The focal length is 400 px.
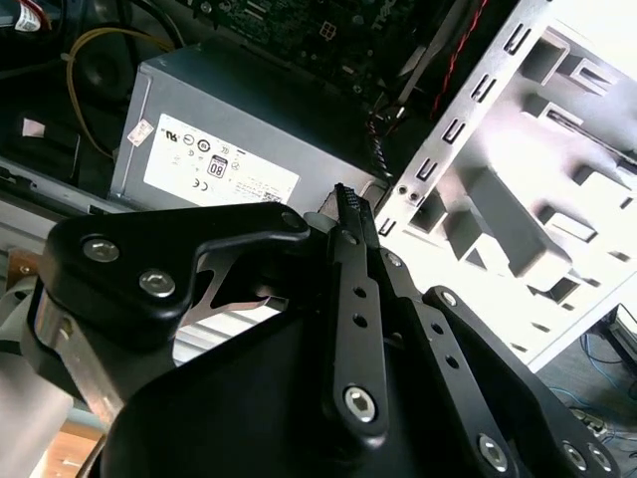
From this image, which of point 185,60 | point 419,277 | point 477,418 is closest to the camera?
point 477,418

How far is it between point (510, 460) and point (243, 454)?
4.5 cm

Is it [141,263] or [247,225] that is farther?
[247,225]

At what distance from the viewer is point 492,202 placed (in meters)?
0.334

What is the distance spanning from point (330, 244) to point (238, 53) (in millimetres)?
246

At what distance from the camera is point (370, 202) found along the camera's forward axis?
8.64 inches

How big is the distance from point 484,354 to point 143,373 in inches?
3.19

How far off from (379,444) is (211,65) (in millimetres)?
235

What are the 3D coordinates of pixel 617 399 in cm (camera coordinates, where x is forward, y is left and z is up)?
(179.9, -138.6, -75.6)

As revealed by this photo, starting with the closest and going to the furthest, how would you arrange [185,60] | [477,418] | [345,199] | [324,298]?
[477,418]
[324,298]
[345,199]
[185,60]

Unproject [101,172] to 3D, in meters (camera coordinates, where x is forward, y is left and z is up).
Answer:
(0.256, 0.142, 0.041)

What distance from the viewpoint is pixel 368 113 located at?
333mm

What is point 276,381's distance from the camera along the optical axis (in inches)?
2.83

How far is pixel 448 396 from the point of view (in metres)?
0.074

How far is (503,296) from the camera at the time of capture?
1.486 ft

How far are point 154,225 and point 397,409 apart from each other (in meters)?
0.065

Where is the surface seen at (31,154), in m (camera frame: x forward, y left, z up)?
(0.214, 0.157, 0.045)

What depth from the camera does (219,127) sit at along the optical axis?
20.2 centimetres

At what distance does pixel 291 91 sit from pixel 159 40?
4.34 inches

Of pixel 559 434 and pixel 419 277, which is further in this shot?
pixel 419 277

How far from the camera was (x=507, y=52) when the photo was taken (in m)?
0.164

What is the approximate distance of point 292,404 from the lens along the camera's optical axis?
0.069m
